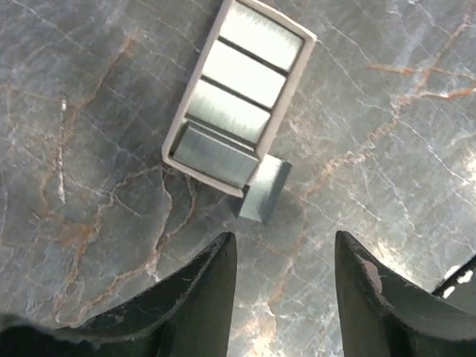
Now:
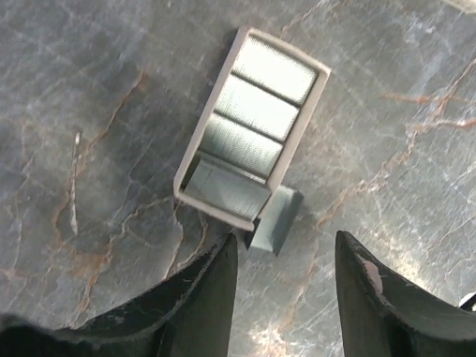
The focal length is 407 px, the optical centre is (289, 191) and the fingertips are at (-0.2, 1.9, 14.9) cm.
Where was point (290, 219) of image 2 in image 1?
[278, 189]
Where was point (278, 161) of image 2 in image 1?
[266, 130]
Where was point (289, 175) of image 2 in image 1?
[276, 145]
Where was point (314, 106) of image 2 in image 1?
[300, 74]
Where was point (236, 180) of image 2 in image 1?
[224, 148]
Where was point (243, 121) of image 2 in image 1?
[230, 88]
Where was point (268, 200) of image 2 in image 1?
[256, 170]
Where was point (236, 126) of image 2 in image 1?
[224, 92]
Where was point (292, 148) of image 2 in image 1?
[280, 117]
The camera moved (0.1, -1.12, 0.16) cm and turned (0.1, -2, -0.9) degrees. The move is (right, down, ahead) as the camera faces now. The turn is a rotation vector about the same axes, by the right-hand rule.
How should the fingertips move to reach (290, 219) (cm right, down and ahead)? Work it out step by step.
Same point in image 1: (278, 189)
Lens distortion: small
Corrected for the turn = (278, 189) rotated by (-0.1, 2, 0.9) degrees = (292, 190)
Shift in y = 190 − 219 = -29 px
Pixels from centre = 190 − 191 = -1 px
Depth = (focal length × move down − pixels from centre × move ahead) ÷ shift = (407 × (-1.12) − (-1) × 0.16) ÷ (-29) = (-455.84 − (-0.16)) ÷ (-29) = -455.68 ÷ (-29) = 15.7 cm
Right of the camera = (x − centre x) × depth ÷ focal length = (290 − 289) × 15.7 ÷ 407 = 0.0 cm
Down from the camera = (y − centre y) × depth ÷ focal length = (219 − 191) × 15.7 ÷ 407 = 1.1 cm
From the fingertips = (right, down, depth) − fingertips = (0.0, 1.1, 15.7) − (-0.2, 1.9, 14.9) = (0.2, -0.8, 0.8) cm
Between the fingers? maybe
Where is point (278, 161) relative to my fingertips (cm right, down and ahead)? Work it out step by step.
Same point in image 1: (266, 130)
Lens distortion: small
Corrected for the turn = (266, 130) rotated by (-0.1, 2, 0.9) degrees = (281, 131)
Shift in y = 131 − 161 = -30 px
Pixels from centre = 131 − 191 = -60 px
Depth = (focal length × move down − pixels from centre × move ahead) ÷ shift = (407 × (-1.12) − (-60) × 0.16) ÷ (-30) = (-455.84 − (-9.6)) ÷ (-30) = -446.24 ÷ (-30) = 14.9 cm
Right of the camera = (x − centre x) × depth ÷ focal length = (278 − 289) × 14.9 ÷ 407 = -0.4 cm
Down from the camera = (y − centre y) × depth ÷ focal length = (161 − 191) × 14.9 ÷ 407 = -1.1 cm
From the fingertips = (right, down, depth) − fingertips = (-0.4, -1.1, 14.9) − (-0.2, 1.9, 14.9) = (-0.2, -3.0, 0.0) cm
Between the fingers? no
